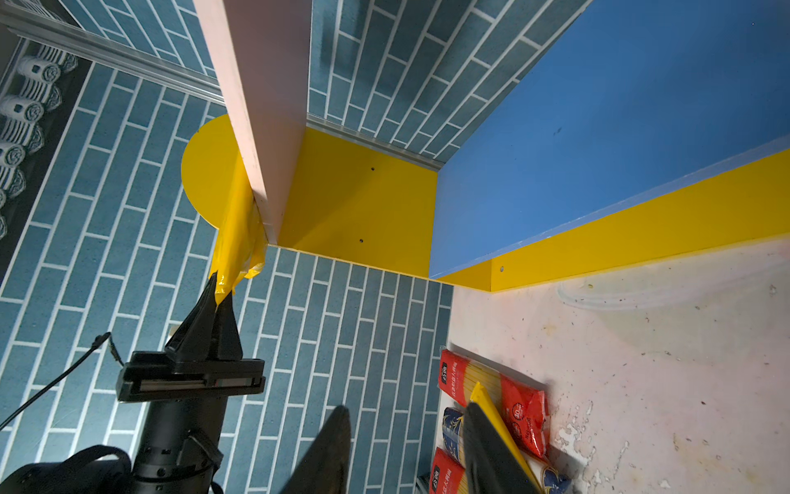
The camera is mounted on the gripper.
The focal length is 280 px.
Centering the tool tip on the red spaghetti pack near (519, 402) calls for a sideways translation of 6.8 in to the right.
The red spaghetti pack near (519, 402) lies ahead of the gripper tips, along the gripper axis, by 8.1 in.
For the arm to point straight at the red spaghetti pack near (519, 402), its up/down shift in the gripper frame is 10.4 in down.
